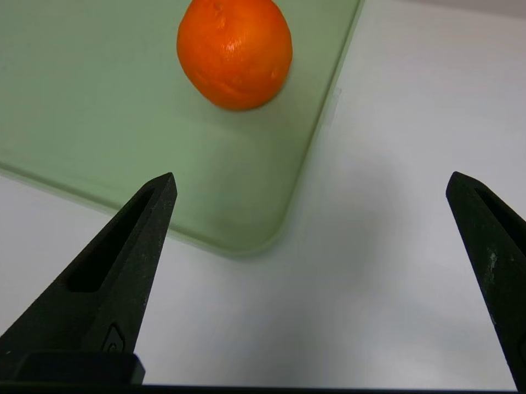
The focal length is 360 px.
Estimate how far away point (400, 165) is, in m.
0.240
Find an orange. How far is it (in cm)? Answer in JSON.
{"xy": [234, 52], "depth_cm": 20.1}
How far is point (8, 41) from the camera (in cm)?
32.0
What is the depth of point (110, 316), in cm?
7.3
